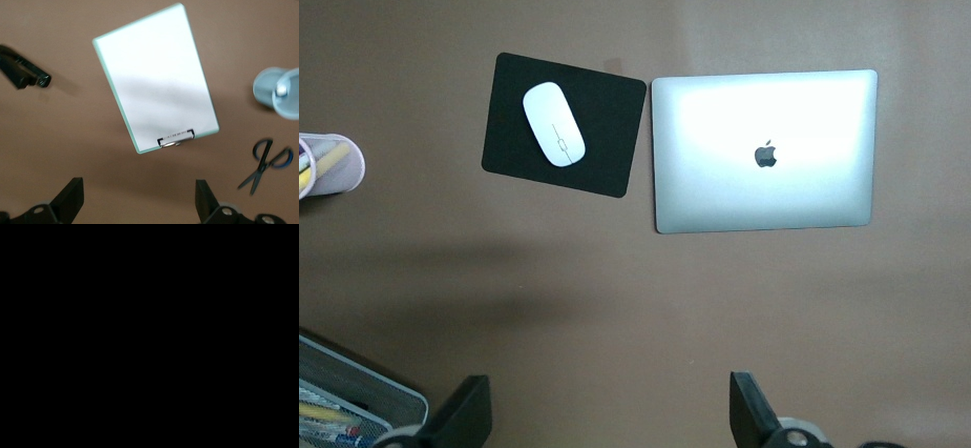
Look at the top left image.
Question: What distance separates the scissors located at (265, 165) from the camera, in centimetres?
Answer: 47.8 centimetres

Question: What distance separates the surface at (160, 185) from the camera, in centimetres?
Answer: 53.0 centimetres

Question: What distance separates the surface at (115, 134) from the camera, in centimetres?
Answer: 50.9 centimetres

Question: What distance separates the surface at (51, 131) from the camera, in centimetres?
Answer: 52.8 centimetres

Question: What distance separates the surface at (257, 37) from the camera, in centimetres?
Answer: 41.4 centimetres

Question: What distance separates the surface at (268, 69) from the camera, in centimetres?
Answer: 42.6 centimetres

